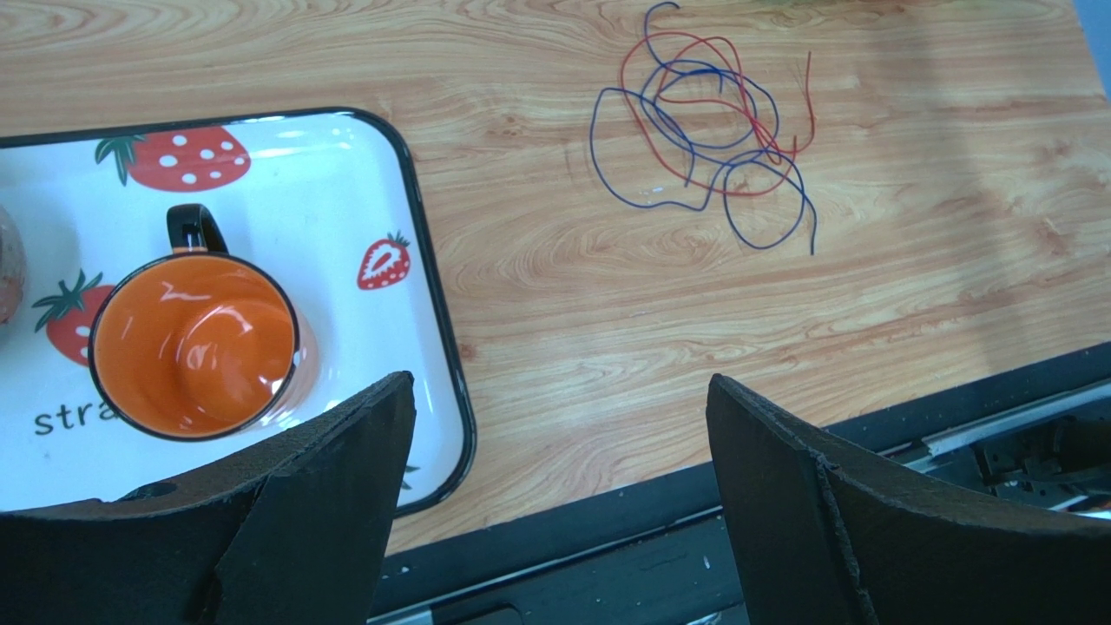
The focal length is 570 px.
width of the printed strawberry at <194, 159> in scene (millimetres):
37
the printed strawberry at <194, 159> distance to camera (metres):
0.351
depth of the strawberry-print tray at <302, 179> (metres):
0.368
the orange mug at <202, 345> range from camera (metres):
0.329
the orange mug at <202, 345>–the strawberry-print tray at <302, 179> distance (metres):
0.122
